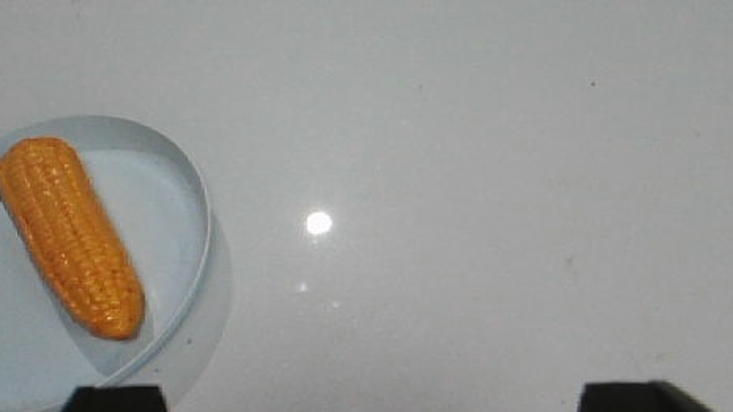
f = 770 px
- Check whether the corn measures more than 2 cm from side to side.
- yep
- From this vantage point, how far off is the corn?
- The depth is 40.8 cm.
